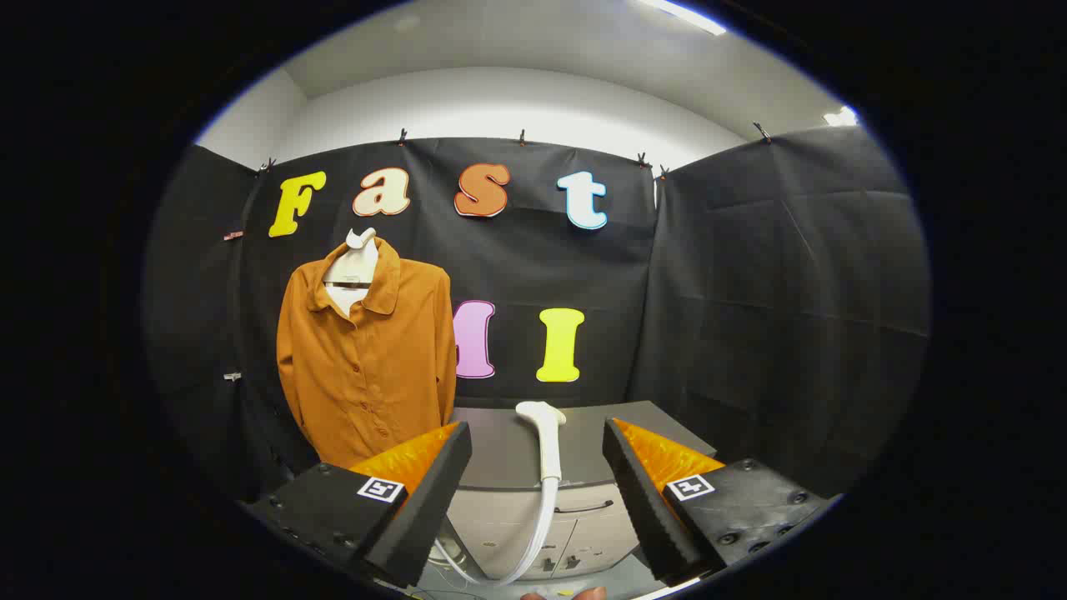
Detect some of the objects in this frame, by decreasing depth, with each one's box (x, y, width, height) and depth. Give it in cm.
1. yellow letter: [537, 308, 47, 74]; 98.7 cm
2. black curtain: [238, 138, 418, 334]; 95.4 cm
3. pink letter: [453, 301, 42, 77]; 92.7 cm
4. brown letter S: [454, 163, 56, 55]; 88.5 cm
5. yellow letter: [353, 168, 57, 49]; 80.1 cm
6. white handheld garment steamer: [434, 401, 132, 186]; 51.6 cm
7. white clothes hanger: [323, 228, 55, 61]; 47.0 cm
8. orange shirt: [277, 238, 180, 229]; 46.3 cm

